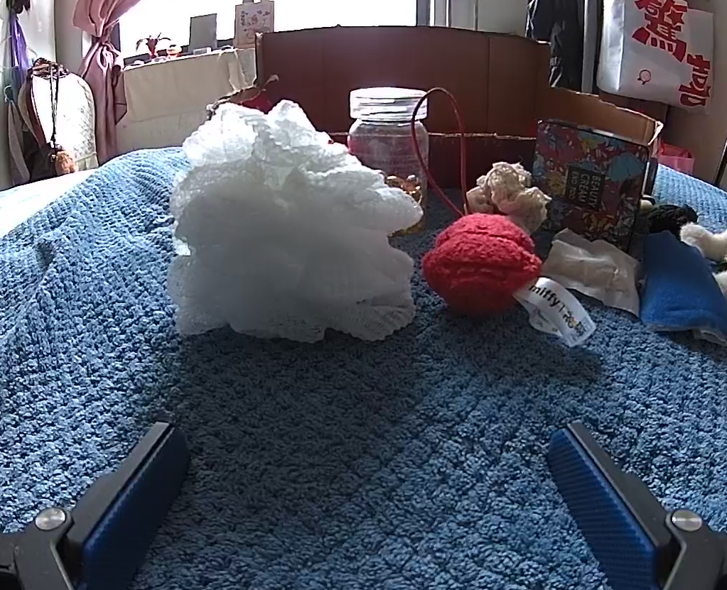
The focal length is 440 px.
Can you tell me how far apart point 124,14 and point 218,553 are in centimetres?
233.5

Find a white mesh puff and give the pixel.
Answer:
(282, 244)

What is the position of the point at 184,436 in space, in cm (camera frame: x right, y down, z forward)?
(-5.0, 3.9, 11.0)

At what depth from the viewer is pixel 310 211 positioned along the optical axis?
130 mm

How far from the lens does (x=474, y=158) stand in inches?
11.31

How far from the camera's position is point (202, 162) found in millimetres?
133

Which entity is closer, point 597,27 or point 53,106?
point 597,27

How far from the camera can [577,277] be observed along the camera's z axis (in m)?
0.180

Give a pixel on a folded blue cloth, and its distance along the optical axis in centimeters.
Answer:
[680, 287], 16.0 centimeters

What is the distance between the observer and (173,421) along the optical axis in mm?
115

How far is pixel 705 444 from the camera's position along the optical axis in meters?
0.097

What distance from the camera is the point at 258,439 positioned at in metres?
0.111

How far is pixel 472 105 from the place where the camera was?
509 millimetres

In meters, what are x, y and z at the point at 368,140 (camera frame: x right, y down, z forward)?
(0.002, -0.079, 0.213)

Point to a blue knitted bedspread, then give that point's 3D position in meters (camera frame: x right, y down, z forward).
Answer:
(367, 521), at (0.001, 0.051, 0.088)

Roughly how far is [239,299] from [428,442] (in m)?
0.073

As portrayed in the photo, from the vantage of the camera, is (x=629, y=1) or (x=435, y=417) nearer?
(x=435, y=417)

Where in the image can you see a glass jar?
[389, 138]

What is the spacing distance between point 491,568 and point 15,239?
1.211 ft

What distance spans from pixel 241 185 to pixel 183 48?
2151mm

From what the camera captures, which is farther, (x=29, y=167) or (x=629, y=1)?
(x=29, y=167)
